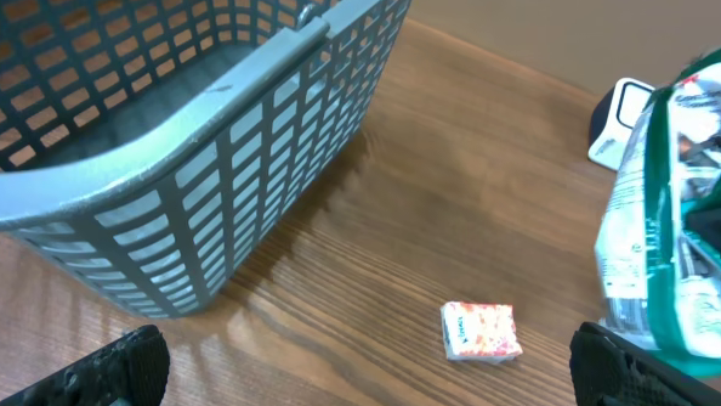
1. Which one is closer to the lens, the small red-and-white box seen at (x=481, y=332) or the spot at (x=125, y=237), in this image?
I'd say the spot at (x=125, y=237).
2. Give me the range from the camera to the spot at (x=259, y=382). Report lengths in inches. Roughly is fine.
Its depth is about 14 inches.
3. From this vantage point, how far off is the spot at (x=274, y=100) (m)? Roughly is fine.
Roughly 0.22 meters from the viewpoint.
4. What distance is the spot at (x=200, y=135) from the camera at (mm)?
Close to 148 millimeters.
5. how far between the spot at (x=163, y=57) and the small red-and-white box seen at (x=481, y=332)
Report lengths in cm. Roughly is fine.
Around 49 centimeters, point to point.
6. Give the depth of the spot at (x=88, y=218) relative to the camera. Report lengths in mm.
That's 162 millimeters.
